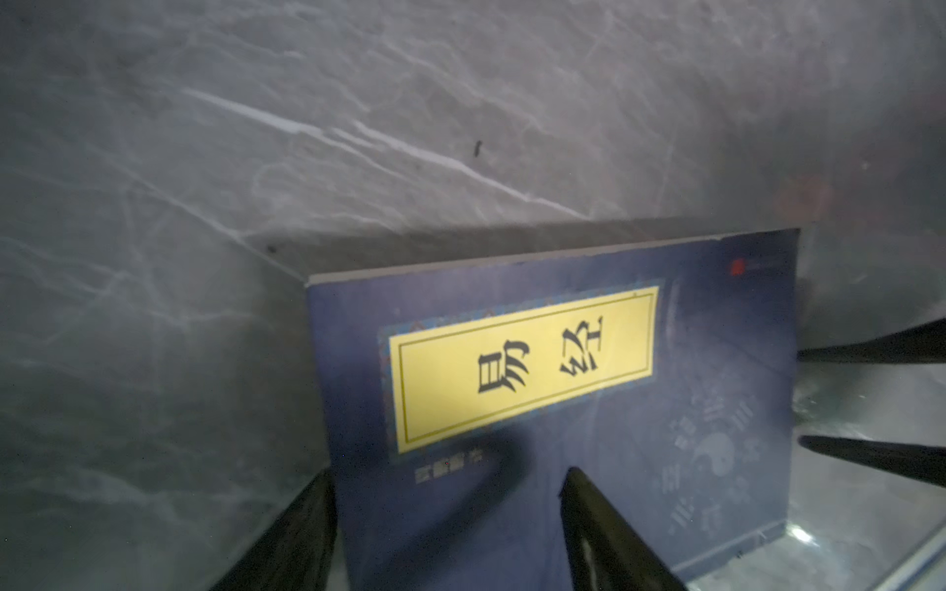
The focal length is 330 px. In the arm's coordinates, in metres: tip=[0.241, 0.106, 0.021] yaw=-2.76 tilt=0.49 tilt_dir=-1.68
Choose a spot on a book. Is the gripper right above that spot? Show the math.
Book: pixel (612, 360)
Spot straight below the gripper: (450, 490)
Gap right in the picture ≈ 0.052 m
Gap up in the picture ≈ 0.032 m
Picture right, in the arm's axes = (cos(yaw), sin(yaw)) = (cos(-2.76), sin(-2.76)) = (-0.928, -0.372)
Picture up, in the arm's axes = (-sin(yaw), cos(yaw)) = (0.372, -0.928)
Move = gap right × picture right + gap up × picture up = 0.052 × (-0.928, -0.372) + 0.032 × (0.372, -0.928) = (-0.036, -0.049) m
Goal = tip + move = (0.241, 0.106) + (-0.036, -0.049) = (0.205, 0.057) m
Length of the move = √((-0.036)² + (-0.049)²) = 0.061 m
Lined up (within 0.02 m)? 0.061 ≥ 0.02, so no
